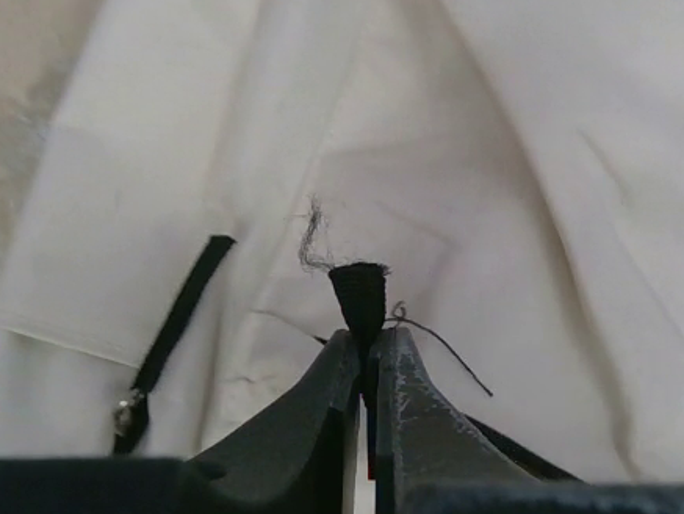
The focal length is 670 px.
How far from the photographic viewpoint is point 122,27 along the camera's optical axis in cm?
24.4

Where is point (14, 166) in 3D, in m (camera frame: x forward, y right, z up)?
(0.250, -0.115, 0.032)

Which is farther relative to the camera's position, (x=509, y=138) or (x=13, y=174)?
(x=13, y=174)

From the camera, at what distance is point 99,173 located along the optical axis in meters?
0.243

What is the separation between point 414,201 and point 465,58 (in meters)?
0.052

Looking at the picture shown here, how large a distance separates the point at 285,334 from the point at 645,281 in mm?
125

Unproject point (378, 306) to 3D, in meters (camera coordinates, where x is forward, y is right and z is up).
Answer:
(0.145, 0.008, -0.010)

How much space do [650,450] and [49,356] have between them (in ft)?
0.689

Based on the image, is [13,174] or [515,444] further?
[13,174]

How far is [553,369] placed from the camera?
22.8 cm

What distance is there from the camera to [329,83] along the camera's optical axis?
0.770 feet

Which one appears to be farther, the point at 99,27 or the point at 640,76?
the point at 99,27

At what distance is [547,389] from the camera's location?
0.228 metres

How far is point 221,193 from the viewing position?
0.790 feet

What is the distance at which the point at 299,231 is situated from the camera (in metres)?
0.237

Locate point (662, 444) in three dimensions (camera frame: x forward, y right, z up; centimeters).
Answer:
(22.2, 11.0, -6.4)

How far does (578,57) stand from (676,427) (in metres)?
0.131

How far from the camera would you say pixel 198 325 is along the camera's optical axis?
0.240 metres

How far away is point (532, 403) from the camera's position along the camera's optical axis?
0.749 ft

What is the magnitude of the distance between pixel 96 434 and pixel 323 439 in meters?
0.183

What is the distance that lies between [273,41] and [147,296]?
0.099 m
